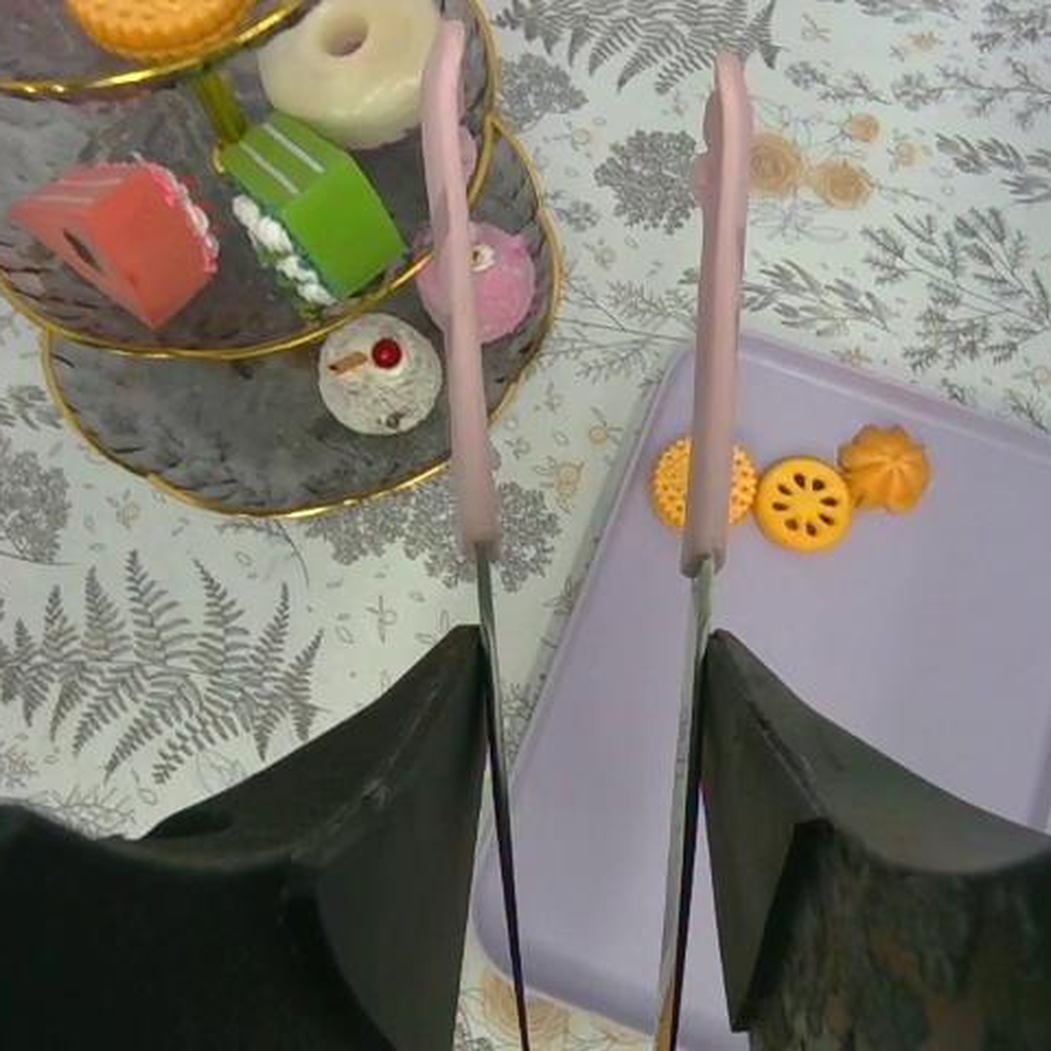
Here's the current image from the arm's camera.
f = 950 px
**Question:** Looking at the pink cake located at (x=114, y=217), how wide is it? Write numbers in words.
**Answer:** six centimetres

**Question:** The pink cake located at (x=114, y=217) to the lilac tray located at (x=920, y=625), how far? Write numbers in words.
**Answer:** thirty-six centimetres

**Question:** Which is nearer to the camera, would you say: the lilac tray or the pink cake located at (x=114, y=217)?
**Answer:** the pink cake

